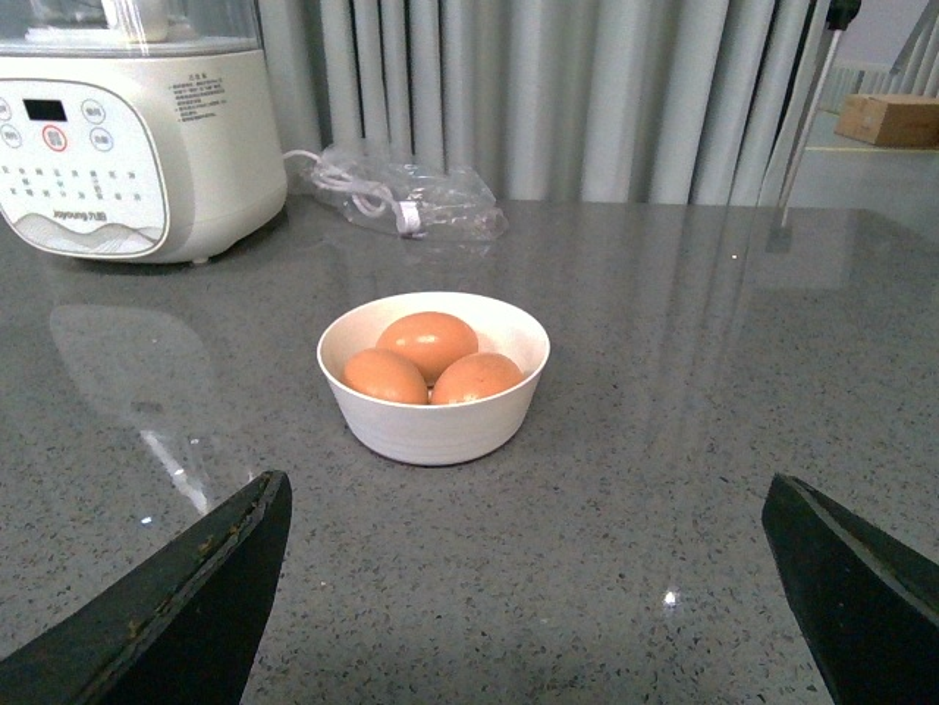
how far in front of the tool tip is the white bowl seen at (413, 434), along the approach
142 mm
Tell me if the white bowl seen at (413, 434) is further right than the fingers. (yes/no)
no
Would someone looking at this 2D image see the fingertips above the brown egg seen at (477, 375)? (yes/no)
no
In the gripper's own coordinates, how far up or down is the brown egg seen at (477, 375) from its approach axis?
down by 78 mm
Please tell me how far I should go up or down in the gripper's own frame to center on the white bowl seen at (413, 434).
down by 96 mm
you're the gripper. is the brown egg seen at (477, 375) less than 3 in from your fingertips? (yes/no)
no
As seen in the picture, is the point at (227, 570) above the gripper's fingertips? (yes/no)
no
